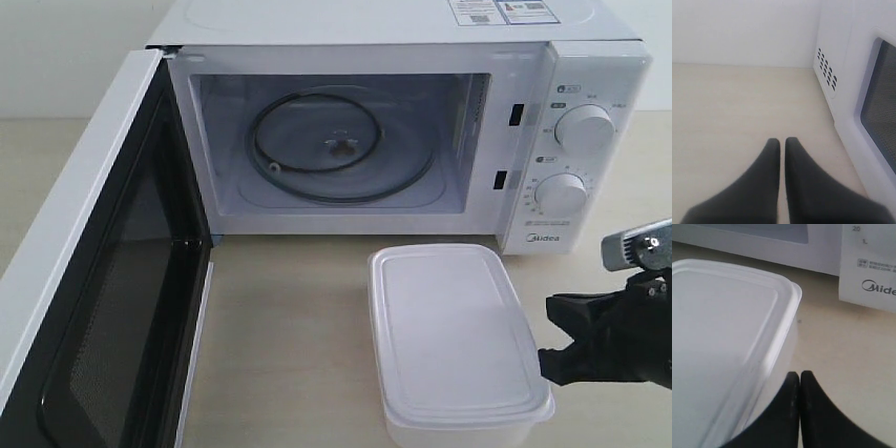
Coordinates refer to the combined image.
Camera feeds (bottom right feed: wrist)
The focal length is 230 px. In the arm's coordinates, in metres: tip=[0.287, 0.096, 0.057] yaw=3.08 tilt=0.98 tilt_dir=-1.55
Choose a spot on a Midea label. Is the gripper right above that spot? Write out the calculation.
Midea label: pixel (884, 289)
Where the gripper would land: (807, 421)
Error right in the image ~ 0.069 m
Error up in the image ~ 0.095 m
Image right, in the arm's axes = (cos(yaw), sin(yaw)) = (cos(3.08), sin(3.08)) = (-0.998, 0.062)
Image up, in the arm's axes = (-sin(yaw), cos(yaw)) = (-0.062, -0.998)
Move = error right * image right + error up * image up = 0.069 * (-0.998, 0.062) + 0.095 * (-0.062, -0.998) = (-0.075, -0.091) m
New position = tip + move = (0.287, 0.096) + (-0.075, -0.091) = (0.212, 0.005) m
Distance to move = sqrt((-0.075)**2 + (-0.091)**2) = 0.118 m
Lined up (within 0.02 m)? 0.118 >= 0.02, so no
